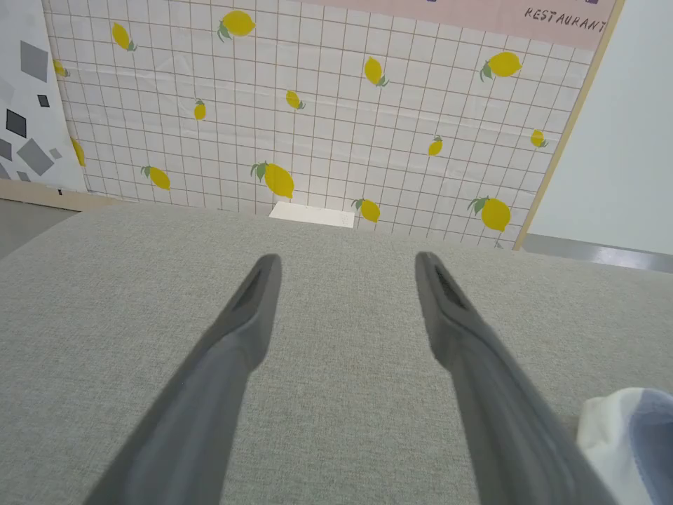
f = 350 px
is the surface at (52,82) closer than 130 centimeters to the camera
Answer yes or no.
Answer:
Yes
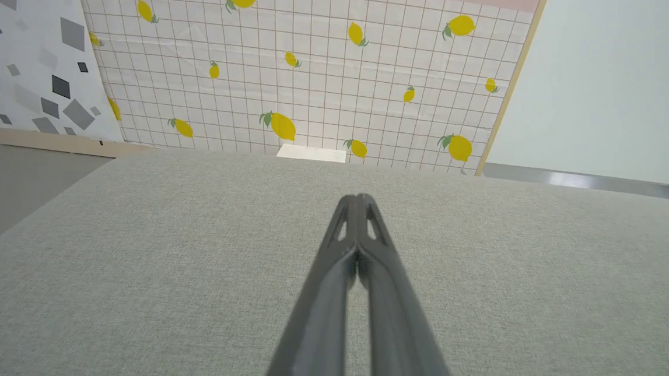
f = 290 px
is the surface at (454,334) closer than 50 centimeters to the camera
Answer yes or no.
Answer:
Yes
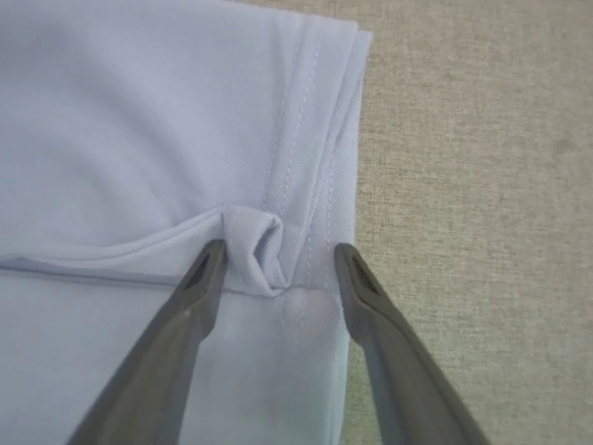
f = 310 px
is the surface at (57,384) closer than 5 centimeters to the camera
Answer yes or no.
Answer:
No
